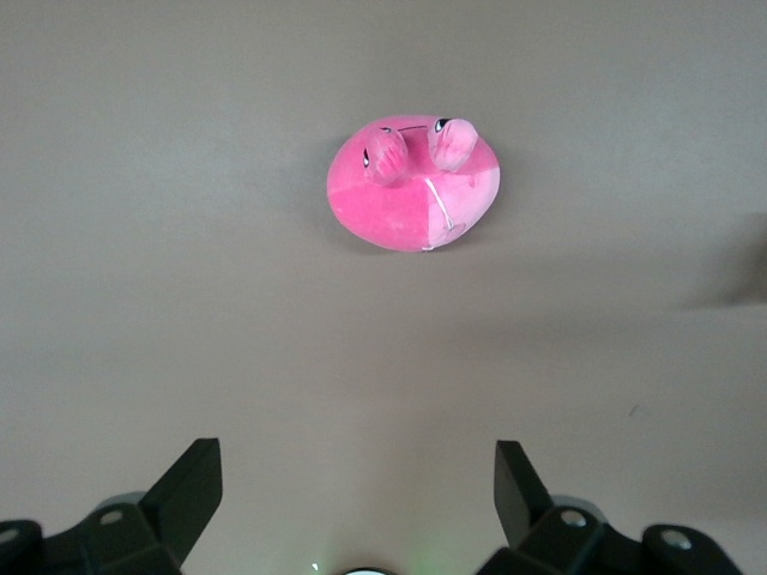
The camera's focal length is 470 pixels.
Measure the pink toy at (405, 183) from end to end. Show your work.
True size ~ 18.6 cm
Opposite edges: (327, 183), (499, 183)
Size in pixels = 499 - 327 = 172 px
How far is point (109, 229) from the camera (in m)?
0.611
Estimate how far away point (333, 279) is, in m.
0.619
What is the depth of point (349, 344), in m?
0.635
